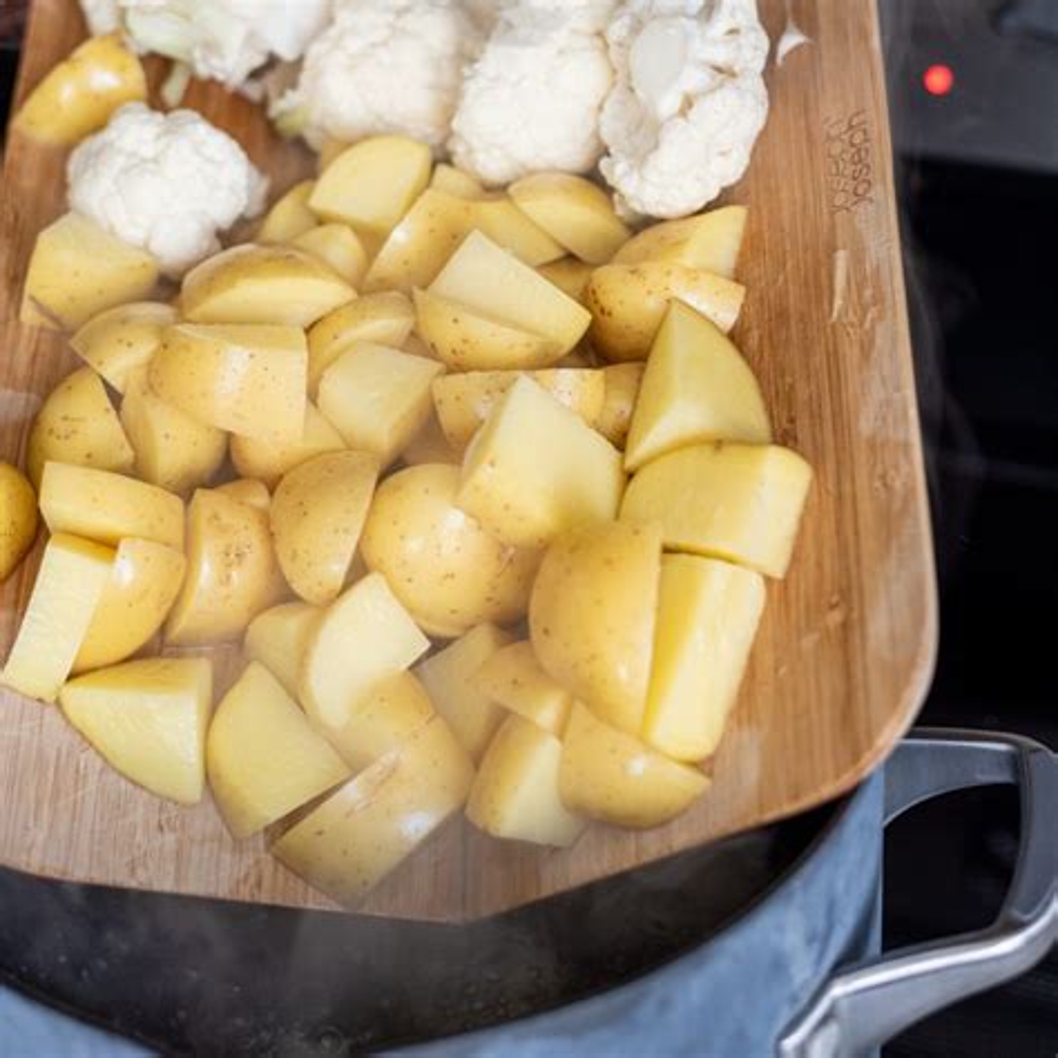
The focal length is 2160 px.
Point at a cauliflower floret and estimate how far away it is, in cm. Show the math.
Location: (164, 184)
Edge pixels: (70, 161), (262, 206)
Apparent span = sqrt((262 - 70)^2 + (206 - 161)^2) = 197 px
Actual span: about 5.5 cm
Distance = focal length * actual span / apparent span = 2160 * 5.5 / 197 = 60.3 cm
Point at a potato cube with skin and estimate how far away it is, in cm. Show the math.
Location: (599, 617)
Edge pixels: (599, 525), (601, 717)
Apparent span = sqrt((601 - 599)^2 + (717 - 525)^2) = 192 px
Actual span: about 4.4 cm
Distance = focal length * actual span / apparent span = 2160 * 4.4 / 192 = 49.5 cm
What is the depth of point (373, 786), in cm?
52.8
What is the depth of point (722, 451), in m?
0.517
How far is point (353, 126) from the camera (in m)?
0.617
